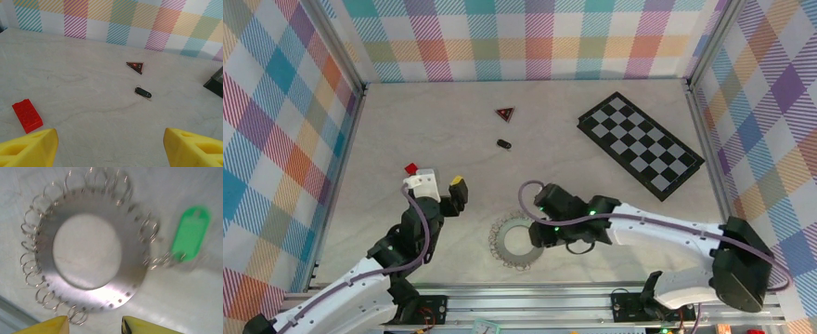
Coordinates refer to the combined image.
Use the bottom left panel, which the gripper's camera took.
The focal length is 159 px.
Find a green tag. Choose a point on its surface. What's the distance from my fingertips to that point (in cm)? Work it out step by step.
Where the fingertips would meet: pixel (95, 324), depth ~ 9.3 cm
Green tag: pixel (190, 233), depth ~ 14.0 cm
Ahead = object depth - fingertip depth = 14.0 - 9.3 = 4.7 cm
Right of the fingertips ~ 8.6 cm
Down from the fingertips ~ -6.2 cm
Total distance = sqrt(ahead**2 + right**2 + down**2) = sqrt(4.7**2 + 8.6**2 + (-6.2)**2) = 11.6 cm
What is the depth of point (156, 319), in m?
0.16
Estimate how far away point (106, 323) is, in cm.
18.2
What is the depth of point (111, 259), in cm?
17.1
